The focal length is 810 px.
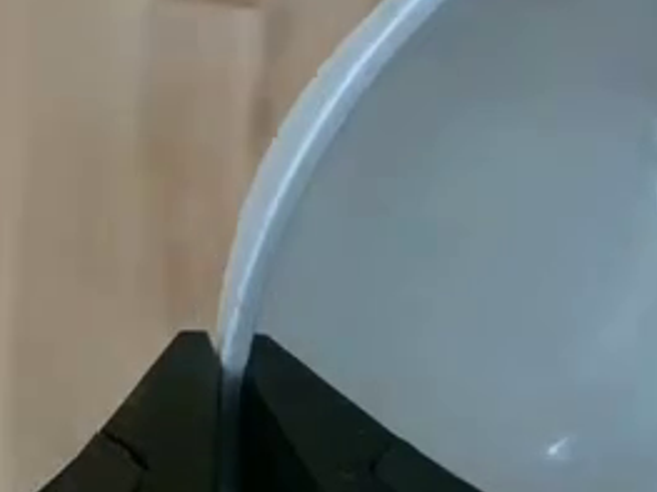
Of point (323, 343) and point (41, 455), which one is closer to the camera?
point (323, 343)

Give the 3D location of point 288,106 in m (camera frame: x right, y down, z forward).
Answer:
(-0.017, -0.056, 0.325)

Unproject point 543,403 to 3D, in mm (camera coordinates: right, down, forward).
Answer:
(36, 27, 151)

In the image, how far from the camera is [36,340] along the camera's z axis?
297 mm

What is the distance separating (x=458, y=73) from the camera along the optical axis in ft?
0.403

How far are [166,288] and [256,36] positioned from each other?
10.5 cm

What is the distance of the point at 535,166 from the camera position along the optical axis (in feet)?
0.456

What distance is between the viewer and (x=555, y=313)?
0.149 metres

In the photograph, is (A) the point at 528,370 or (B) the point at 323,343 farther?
(A) the point at 528,370

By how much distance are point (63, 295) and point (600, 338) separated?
207 millimetres

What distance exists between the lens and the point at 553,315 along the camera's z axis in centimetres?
14.9

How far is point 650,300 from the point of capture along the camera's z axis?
0.508 ft

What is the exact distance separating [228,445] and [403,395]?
52mm

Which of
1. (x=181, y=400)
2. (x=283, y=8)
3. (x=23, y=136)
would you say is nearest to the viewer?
(x=181, y=400)

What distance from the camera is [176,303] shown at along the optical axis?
316 millimetres

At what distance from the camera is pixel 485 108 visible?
0.129 m

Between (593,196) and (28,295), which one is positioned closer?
(593,196)

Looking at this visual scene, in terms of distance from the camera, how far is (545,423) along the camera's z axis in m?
0.152

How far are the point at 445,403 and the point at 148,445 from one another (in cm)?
8.0

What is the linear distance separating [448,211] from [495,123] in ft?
0.049

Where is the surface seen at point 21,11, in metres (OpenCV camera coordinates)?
(-0.113, -0.087, 0.283)

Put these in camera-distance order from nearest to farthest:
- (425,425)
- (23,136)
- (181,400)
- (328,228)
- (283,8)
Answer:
(181,400) → (328,228) → (425,425) → (23,136) → (283,8)

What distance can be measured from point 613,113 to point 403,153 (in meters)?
0.038
